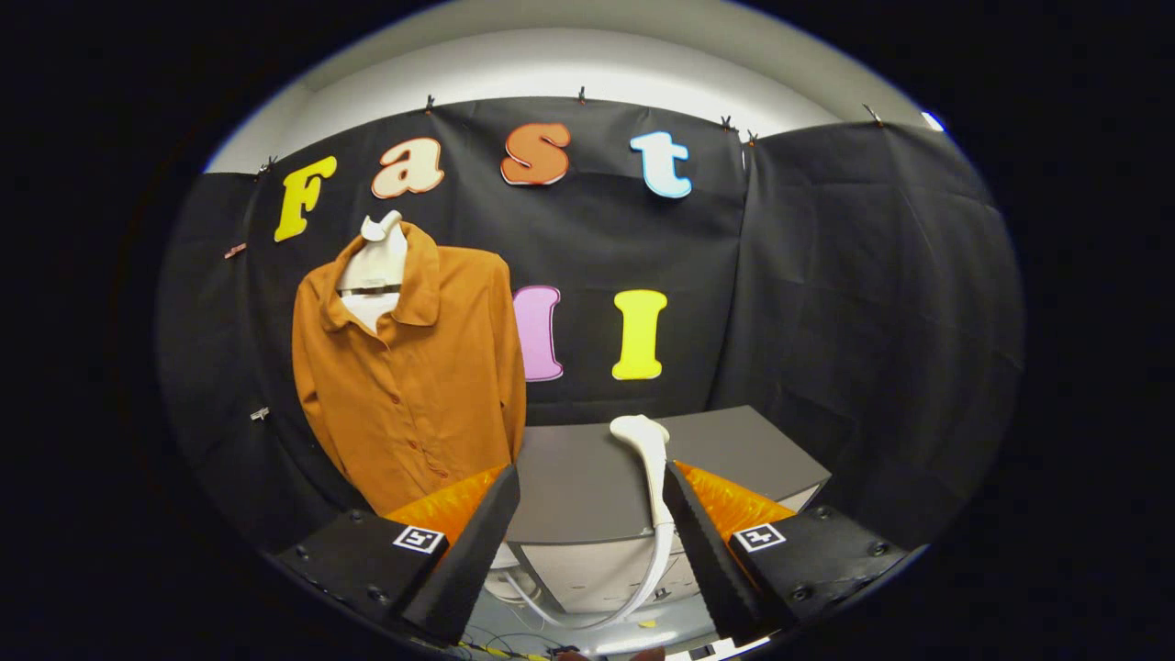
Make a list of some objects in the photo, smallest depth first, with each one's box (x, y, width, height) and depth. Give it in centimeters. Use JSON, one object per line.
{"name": "white clothes hanger", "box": [337, 209, 71, 86], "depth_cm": 36.4}
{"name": "brown shirt", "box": [292, 221, 234, 295], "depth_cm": 40.1}
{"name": "white garment steamer", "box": [505, 415, 169, 216], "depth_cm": 46.9}
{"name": "yellow letter", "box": [372, 138, 72, 61], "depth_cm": 61.1}
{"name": "brown letter", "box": [501, 124, 69, 61], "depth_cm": 69.7}
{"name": "blue letter", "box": [631, 131, 60, 67], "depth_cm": 75.2}
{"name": "purple letter", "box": [513, 286, 51, 96], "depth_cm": 83.0}
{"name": "yellow letter", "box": [612, 290, 55, 90], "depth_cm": 89.2}

